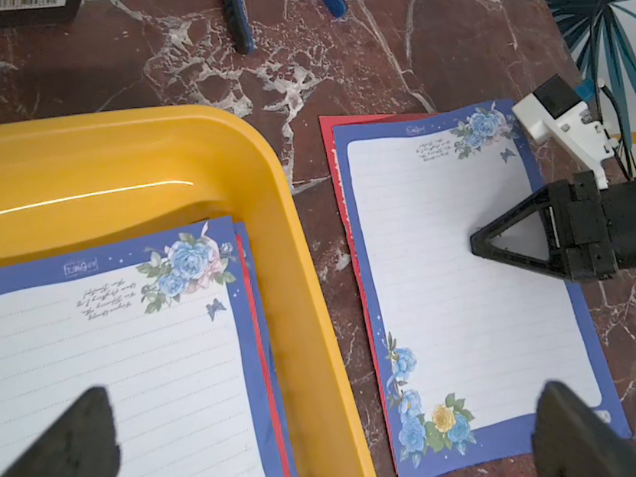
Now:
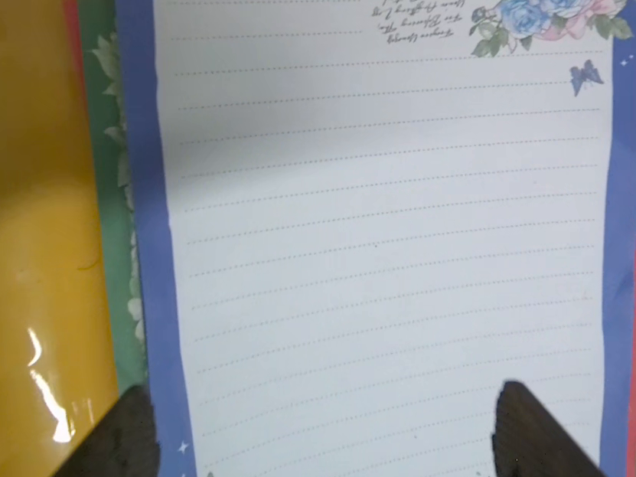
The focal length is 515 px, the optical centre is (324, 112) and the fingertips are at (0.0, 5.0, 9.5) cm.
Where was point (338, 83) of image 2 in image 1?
[56, 353]
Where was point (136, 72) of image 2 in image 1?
out of view
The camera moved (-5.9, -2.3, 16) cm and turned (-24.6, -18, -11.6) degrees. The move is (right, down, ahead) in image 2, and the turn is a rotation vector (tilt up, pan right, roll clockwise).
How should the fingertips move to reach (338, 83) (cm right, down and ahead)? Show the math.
In image 1: (56, 353)
Lens distortion: small
With the camera's turn undone = (56, 353) rotated by (24.6, 18, 11.6) degrees = (236, 72)
Parallax in x = 236 - 338 = -102 px
Pixels from centre = 236 - 324 = -88 px
Depth = (focal length * move right - pixels from centre * move ahead) / parallax = (515 * (-5.9) - (-88) * 16) / (-102) = (-3038.5 - (-1408)) / (-102) = -1630.5 / (-102) = 16.0 cm
Right of the camera = (x - centre x) * depth / focal length = (338 - 324) * 16.0 / 515 = 0.4 cm
Down from the camera = (y - centre y) * depth / focal length = (83 - 112) * 16.0 / 515 = -0.9 cm
From the fingertips = (right, down, depth) - fingertips = (0.4, -0.9, 16.0) - (0.0, 5.0, 9.5) = (0.4, -5.9, 6.5) cm
Between the fingers? no
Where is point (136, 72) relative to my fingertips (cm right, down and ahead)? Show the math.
In image 1: out of view, so can't triangulate
Estimated depth ≈ 14.3 cm
Right of the camera = (x - centre x) * depth / focal length = (136 - 324) * 14.3 / 515 = -5.2 cm
Down from the camera = (y - centre y) * depth / focal length = (72 - 112) * 14.3 / 515 = -1.1 cm
From the fingertips = (right, down, depth) - fingertips = (-5.2, -1.1, 14.3) - (0.0, 5.0, 9.5) = (-5.2, -6.1, 4.8) cm
Between the fingers? no
